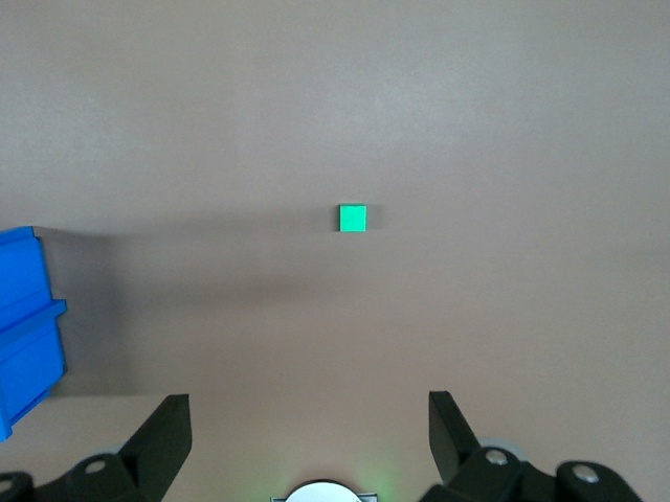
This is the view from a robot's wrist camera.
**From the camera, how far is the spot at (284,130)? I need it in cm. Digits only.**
56.5

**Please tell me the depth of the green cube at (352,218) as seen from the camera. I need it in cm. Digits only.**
56.2

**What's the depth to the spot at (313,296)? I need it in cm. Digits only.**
62.7

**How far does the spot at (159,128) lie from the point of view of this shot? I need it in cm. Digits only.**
56.3

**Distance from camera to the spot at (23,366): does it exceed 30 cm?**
Yes

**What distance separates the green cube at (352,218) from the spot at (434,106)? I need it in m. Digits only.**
0.193

